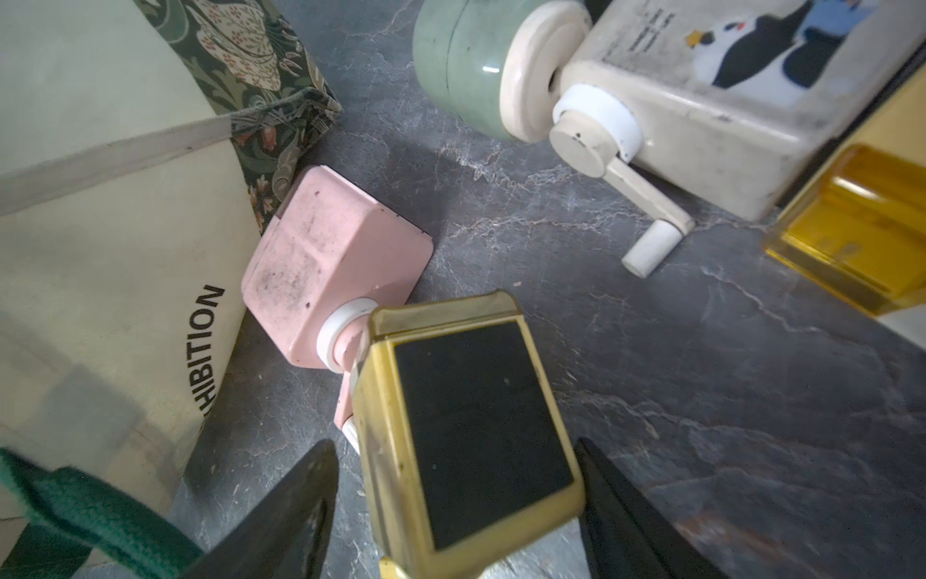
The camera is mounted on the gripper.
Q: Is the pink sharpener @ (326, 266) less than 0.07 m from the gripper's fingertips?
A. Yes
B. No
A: B
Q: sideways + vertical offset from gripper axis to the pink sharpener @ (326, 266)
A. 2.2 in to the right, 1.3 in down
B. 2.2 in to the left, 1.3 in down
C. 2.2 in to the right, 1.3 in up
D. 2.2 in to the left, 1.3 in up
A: D
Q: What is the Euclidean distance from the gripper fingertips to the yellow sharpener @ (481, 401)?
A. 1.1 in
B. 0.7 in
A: A
